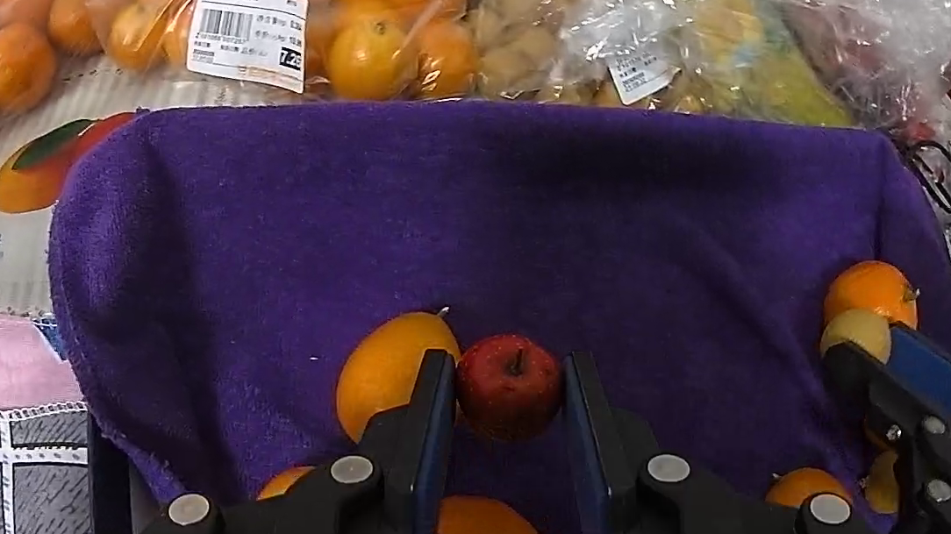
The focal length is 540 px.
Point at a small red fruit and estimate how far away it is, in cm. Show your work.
Pixel: (508, 379)
Opposite edges: (509, 334), (509, 440)
Apparent span = 440 - 334 = 106 px
Real span: about 2.3 cm
Distance = focal length * real span / apparent span = 540 * 2.3 / 106 = 11.7 cm
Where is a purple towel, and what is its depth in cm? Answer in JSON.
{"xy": [225, 252], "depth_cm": 15.1}
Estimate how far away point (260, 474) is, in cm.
12.7
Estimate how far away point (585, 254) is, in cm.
18.8
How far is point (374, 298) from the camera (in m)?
0.16
